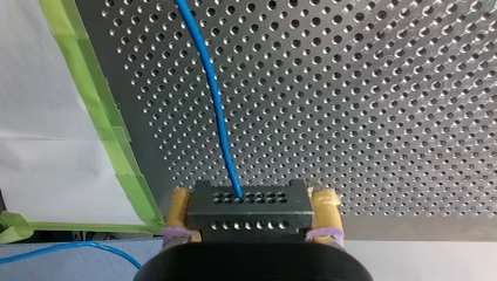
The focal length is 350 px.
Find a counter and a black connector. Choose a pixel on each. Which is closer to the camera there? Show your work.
Counter: pixel (380, 88), depth ≈ 37.9 cm
Black connector: pixel (250, 213), depth ≈ 11.1 cm
Compare the depths: 11.1 < 37.9
Closer: black connector
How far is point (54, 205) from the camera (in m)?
0.62
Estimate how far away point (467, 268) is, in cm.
57.5
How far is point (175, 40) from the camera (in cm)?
37.1
